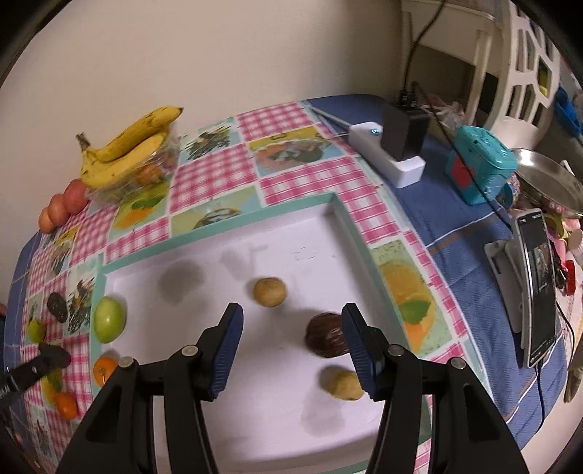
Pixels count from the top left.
> The spot at x=347, y=299 closer than the spot at x=267, y=175?
(A) Yes
(B) No
(A)
> What's the depth to the spot at x=302, y=366?
(A) 29.1 cm
(B) 4.4 cm
(C) 8.3 cm
(D) 15.6 cm
(D)
> By how much does the camera's distance to the spot at x=107, y=253 exceed its distance to the spot at x=368, y=264?
(A) 11.7 cm
(B) 3.6 cm
(C) 6.5 cm
(C)
